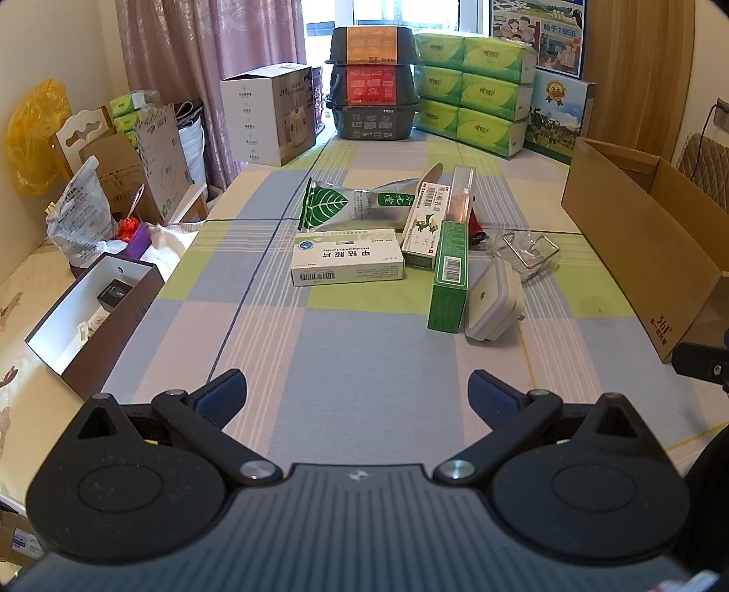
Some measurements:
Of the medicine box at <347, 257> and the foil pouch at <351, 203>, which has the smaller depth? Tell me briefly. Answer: The medicine box, by the look of it.
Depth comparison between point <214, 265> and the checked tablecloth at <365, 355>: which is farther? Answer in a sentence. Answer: Point <214, 265> is more distant.
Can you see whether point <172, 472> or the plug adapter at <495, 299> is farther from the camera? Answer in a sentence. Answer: The plug adapter at <495, 299> is further away.
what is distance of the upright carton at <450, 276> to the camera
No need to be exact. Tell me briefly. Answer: Approximately 289 millimeters.
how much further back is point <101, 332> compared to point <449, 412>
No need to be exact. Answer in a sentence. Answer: The gap is 283 millimeters.
